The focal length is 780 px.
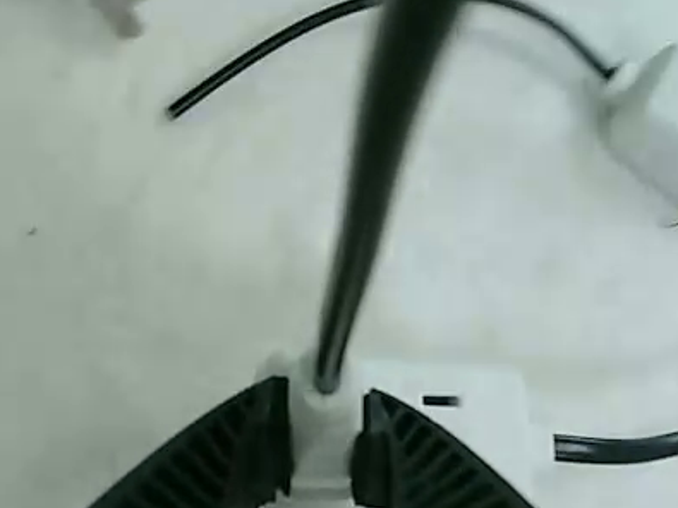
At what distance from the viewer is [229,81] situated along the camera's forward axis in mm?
203

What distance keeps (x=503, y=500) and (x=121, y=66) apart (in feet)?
0.474

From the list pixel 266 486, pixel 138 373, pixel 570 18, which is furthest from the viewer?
pixel 570 18

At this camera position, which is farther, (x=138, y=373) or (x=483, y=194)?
(x=483, y=194)

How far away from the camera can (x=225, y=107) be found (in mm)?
201

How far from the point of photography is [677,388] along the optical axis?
211 millimetres

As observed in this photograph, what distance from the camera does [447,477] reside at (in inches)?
4.28

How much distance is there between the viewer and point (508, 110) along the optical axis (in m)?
0.223

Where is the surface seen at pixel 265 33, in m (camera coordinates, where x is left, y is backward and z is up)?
(0.019, -0.210, 0.058)

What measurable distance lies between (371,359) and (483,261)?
42 mm

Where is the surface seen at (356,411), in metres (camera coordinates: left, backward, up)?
(-0.003, -0.127, -0.026)

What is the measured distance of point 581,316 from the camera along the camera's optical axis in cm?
20.9

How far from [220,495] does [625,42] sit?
19.7cm

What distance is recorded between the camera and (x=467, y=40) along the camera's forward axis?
226 millimetres

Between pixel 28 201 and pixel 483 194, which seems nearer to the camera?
pixel 28 201

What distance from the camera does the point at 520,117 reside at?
223 mm

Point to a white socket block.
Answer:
[441,407]

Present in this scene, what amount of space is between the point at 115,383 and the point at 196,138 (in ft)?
0.210
